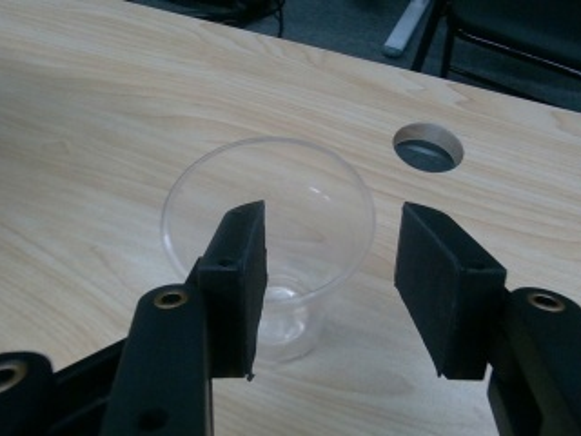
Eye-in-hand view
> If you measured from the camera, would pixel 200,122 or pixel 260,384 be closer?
Pixel 260,384
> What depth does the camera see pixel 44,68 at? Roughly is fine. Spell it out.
Thirty-four centimetres
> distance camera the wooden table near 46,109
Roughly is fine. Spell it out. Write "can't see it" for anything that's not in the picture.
Thirty-one centimetres
